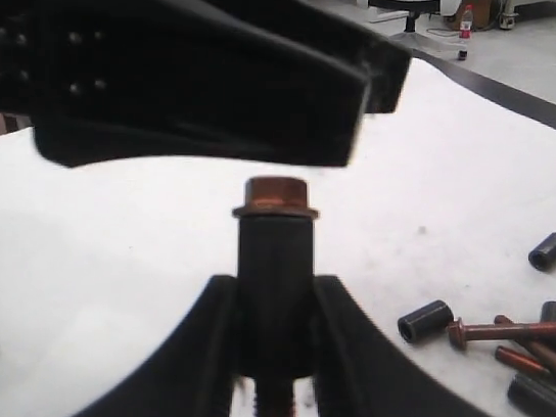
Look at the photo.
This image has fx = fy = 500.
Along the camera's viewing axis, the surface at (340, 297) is 4.1 inches out.
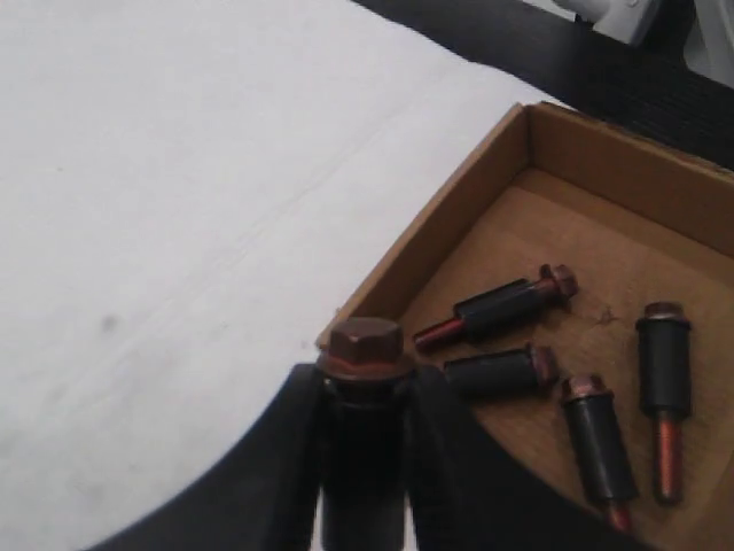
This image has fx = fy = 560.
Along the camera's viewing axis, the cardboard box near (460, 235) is 11.0 inches out.
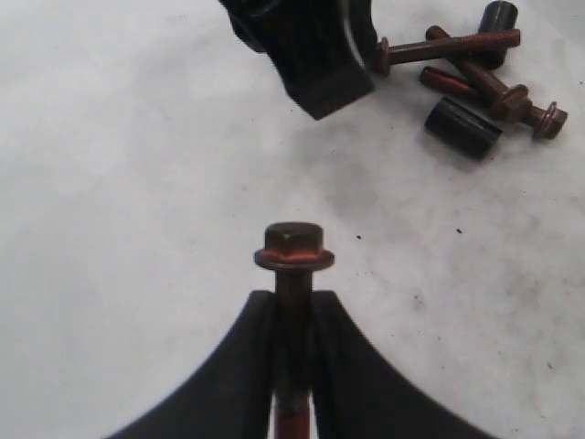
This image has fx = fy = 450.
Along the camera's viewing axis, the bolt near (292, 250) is 4.3 inches out.
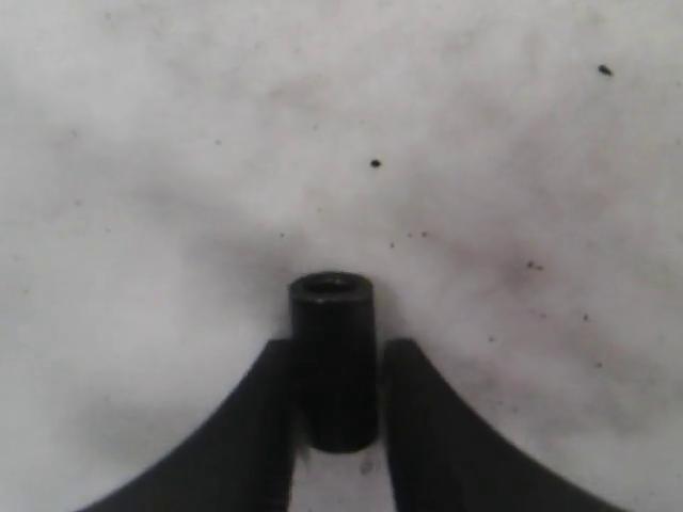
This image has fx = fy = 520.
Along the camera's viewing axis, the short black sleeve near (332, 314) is 4.0 inches out.
